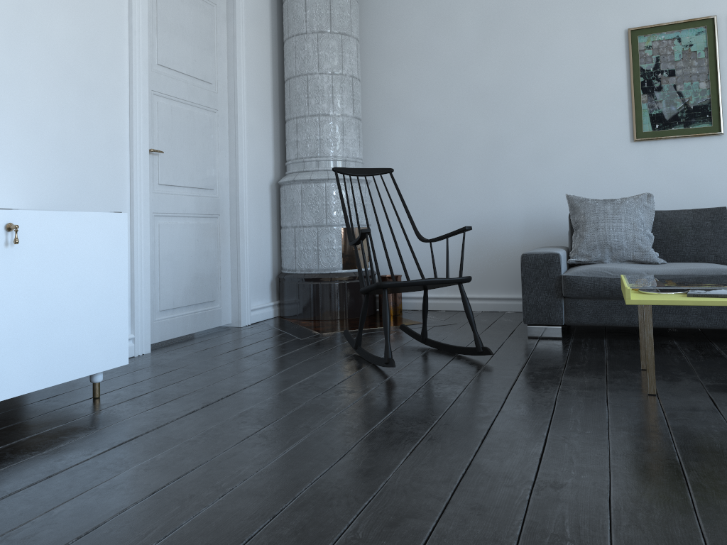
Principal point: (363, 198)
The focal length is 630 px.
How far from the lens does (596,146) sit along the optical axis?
14.9ft

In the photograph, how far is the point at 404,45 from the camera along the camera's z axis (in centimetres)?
509

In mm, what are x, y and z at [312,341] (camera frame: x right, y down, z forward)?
(-294, 833, 3623)

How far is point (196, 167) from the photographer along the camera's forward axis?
4026 mm

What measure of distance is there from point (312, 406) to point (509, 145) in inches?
119

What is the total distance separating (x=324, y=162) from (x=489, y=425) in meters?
2.91

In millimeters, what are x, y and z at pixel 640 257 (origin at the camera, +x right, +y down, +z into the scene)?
(1653, 354, 3737)

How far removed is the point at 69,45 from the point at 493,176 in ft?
9.99

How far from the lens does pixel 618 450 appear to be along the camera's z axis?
1.73m

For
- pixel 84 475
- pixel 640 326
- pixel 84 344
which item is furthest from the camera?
pixel 640 326

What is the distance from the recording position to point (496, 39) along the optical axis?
482 cm

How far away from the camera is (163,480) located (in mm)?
1612

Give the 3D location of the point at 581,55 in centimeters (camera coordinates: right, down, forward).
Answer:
(160, -105, 459)

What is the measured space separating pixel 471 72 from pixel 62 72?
2.99 metres

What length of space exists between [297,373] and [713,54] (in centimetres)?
354

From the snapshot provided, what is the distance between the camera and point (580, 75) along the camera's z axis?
4.59 meters

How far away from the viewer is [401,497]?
146cm

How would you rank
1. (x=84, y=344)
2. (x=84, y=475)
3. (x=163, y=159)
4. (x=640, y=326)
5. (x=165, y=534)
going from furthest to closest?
(x=163, y=159) → (x=640, y=326) → (x=84, y=344) → (x=84, y=475) → (x=165, y=534)

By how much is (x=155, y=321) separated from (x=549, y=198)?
286 cm

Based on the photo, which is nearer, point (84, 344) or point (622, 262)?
point (84, 344)

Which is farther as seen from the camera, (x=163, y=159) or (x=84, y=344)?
(x=163, y=159)

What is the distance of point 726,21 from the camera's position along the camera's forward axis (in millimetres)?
4266

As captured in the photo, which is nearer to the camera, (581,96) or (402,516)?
(402,516)
